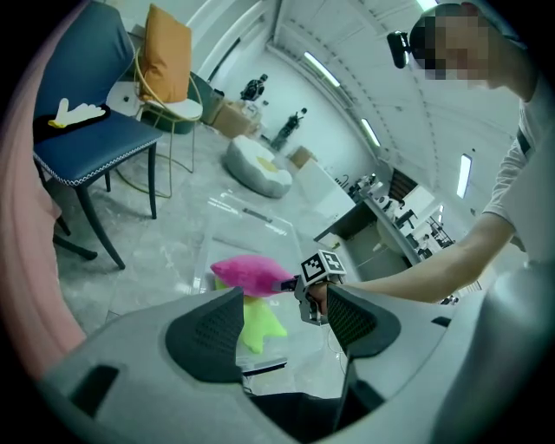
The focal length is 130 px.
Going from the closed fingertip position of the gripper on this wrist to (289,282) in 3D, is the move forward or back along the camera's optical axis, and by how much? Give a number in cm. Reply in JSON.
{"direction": "forward", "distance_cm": 20.3}

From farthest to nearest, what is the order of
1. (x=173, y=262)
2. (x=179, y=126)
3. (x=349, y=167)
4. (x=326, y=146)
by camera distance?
(x=349, y=167) > (x=326, y=146) > (x=179, y=126) > (x=173, y=262)

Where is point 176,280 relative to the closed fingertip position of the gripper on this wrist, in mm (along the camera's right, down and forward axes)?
(-455, 191, 328)

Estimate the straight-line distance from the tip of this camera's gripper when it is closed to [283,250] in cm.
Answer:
62.0

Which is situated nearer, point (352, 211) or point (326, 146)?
point (352, 211)

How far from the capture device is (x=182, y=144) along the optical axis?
1010 mm

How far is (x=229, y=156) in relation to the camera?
1162 millimetres

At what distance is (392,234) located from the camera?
826 mm

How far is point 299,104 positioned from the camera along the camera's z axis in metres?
3.269

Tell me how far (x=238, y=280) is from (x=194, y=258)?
35.0 centimetres

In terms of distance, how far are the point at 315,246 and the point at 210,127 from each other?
232.7 cm

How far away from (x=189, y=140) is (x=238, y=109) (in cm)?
129.0

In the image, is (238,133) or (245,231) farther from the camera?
(238,133)

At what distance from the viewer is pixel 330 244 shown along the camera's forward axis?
1638mm

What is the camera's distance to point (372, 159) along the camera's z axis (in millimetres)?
4583

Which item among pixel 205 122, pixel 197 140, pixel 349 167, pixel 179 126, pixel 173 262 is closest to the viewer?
pixel 173 262

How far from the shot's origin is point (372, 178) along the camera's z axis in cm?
468.5

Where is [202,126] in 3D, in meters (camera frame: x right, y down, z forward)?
(-1.232, -1.490, 1.564)

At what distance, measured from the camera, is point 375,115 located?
8.462 feet

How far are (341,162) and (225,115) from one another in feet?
14.490

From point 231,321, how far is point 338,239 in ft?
4.861

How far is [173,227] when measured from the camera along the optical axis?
1.829 feet

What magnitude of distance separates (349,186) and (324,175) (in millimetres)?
3893

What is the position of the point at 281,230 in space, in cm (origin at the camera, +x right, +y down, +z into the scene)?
(-0.7, 4.2, 73.7)

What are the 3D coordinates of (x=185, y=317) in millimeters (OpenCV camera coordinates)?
(-43, 42, 42)

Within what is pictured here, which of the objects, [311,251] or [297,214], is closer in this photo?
[311,251]

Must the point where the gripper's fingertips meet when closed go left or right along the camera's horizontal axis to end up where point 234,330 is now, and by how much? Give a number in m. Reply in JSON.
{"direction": "left", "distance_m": 0.040}
